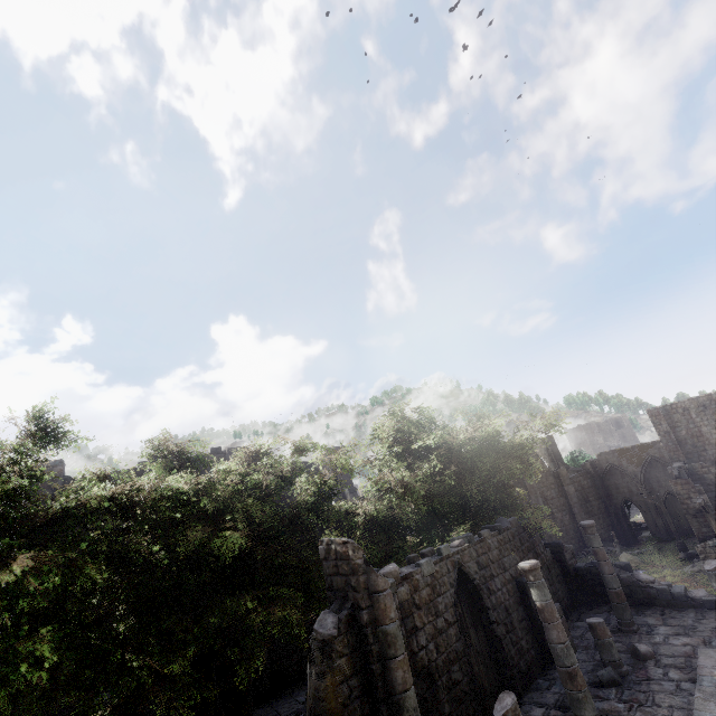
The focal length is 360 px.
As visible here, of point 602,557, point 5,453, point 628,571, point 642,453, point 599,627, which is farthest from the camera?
point 642,453

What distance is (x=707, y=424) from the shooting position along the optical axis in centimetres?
3778

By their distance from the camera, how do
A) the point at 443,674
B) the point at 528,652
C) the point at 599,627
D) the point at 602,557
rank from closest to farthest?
the point at 443,674
the point at 599,627
the point at 528,652
the point at 602,557

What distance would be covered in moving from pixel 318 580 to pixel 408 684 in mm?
6889

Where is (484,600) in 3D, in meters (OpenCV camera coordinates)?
(4.40, 8.39, 12.41)

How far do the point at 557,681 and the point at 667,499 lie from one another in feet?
126

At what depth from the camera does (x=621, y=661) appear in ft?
38.3

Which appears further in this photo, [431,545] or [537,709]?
[431,545]

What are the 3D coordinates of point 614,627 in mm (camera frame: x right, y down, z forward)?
(10595, 11103, 14773)

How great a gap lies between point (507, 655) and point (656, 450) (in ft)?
131

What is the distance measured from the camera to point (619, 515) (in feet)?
134

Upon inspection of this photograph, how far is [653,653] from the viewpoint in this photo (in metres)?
12.2

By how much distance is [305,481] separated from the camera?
42.5 ft

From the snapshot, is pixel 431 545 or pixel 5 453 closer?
pixel 5 453

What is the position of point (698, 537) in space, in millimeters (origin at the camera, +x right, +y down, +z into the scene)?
(24934, 13143, 26203)

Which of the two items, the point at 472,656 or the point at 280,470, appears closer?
the point at 472,656

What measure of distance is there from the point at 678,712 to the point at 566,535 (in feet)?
112

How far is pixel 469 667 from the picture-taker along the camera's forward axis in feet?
34.7

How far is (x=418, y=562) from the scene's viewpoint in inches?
434

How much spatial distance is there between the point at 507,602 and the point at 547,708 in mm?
2954

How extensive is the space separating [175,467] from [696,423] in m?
50.0

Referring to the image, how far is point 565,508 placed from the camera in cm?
4000

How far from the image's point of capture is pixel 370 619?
8.53 meters
